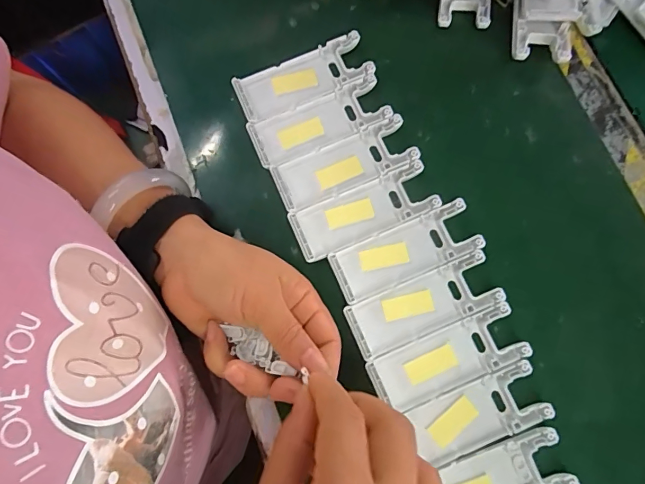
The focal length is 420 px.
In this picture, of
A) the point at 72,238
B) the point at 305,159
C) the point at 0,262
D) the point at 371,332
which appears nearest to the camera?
the point at 0,262

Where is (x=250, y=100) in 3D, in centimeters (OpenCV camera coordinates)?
(-5.6, -11.1, 33.1)

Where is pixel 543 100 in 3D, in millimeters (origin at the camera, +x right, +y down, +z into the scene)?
(173, -110, 331)

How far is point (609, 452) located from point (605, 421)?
0.062 feet

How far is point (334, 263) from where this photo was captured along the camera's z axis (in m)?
0.30

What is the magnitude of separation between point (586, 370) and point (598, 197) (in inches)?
4.97

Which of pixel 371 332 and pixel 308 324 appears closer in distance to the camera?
pixel 308 324

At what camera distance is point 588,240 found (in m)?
0.31

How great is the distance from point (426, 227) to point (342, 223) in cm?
6.2

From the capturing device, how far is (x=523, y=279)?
0.994 ft

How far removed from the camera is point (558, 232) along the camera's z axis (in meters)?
0.31

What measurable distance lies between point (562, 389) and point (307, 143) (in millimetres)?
251

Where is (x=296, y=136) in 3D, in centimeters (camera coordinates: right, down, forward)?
(-2.0, -8.2, 32.9)

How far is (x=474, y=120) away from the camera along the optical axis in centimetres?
33.2

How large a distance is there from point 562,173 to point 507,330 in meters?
0.13

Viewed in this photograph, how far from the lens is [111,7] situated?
366 millimetres

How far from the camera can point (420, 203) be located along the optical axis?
306 millimetres

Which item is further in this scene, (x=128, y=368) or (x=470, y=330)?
(x=470, y=330)

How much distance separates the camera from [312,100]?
33.2 cm

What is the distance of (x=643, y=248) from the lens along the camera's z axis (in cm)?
30.5

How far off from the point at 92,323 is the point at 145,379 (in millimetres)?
40

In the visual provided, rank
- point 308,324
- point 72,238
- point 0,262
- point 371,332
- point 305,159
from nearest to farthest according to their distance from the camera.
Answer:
point 0,262
point 72,238
point 308,324
point 371,332
point 305,159

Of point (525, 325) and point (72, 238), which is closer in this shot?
point (72, 238)
